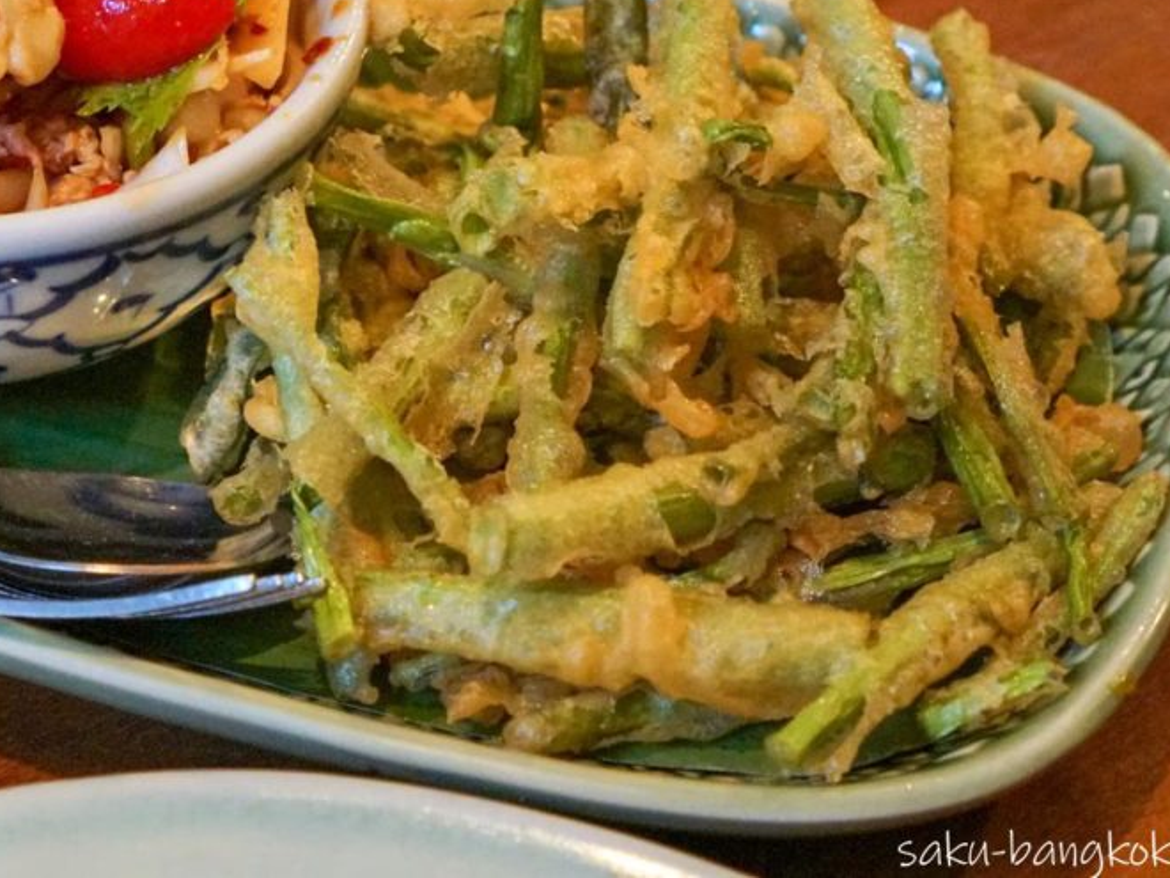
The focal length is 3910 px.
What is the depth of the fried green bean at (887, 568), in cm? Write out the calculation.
Endpoints: (802, 594), (995, 545)
Actual size: about 2.8 cm
Size in the image = sqrt((995 - 802)^2 + (594 - 545)^2) = 199 px
Distance = focal length * actual size / size in the image = 3910 * 2.8 / 199 = 55.0 cm
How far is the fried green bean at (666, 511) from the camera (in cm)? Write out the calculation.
Endpoints: (468, 537), (826, 443)
Actual size: about 5.1 cm
Size in the image = sqrt((826 - 468)^2 + (537 - 443)^2) = 370 px
Distance = focal length * actual size / size in the image = 3910 * 5.1 / 370 = 53.9 cm
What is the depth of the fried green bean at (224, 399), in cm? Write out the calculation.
Endpoints: (247, 329), (199, 480)
Actual size: about 2.3 cm
Size in the image = sqrt((247 - 199)^2 + (480 - 329)^2) = 158 px
Distance = focal length * actual size / size in the image = 3910 * 2.3 / 158 = 56.9 cm
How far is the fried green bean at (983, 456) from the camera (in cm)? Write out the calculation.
Endpoints: (956, 374), (1016, 536)
Actual size: about 2.4 cm
Size in the image = sqrt((1016 - 956)^2 + (536 - 374)^2) = 173 px
Distance = focal length * actual size / size in the image = 3910 * 2.4 / 173 = 54.2 cm
